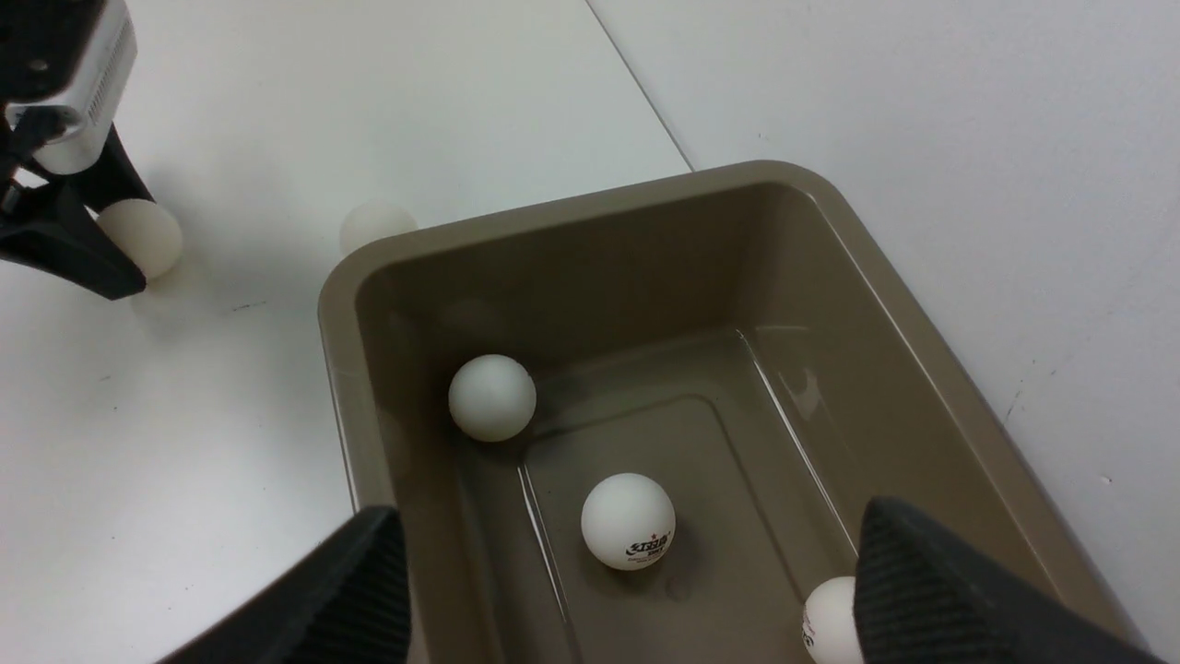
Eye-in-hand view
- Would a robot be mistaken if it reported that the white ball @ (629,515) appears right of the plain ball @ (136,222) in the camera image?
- No.
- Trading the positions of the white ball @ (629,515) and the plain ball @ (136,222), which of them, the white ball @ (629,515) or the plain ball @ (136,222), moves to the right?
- The plain ball.
